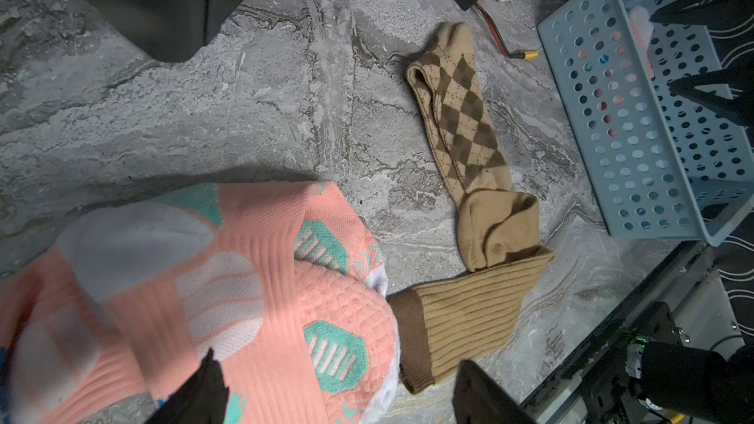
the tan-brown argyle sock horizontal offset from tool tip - 12.0 centimetres right
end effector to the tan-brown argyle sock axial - 23.9 centimetres
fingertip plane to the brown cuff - 10.9 centimetres
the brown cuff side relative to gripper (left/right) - right
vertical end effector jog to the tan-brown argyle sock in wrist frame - 2.5 centimetres up
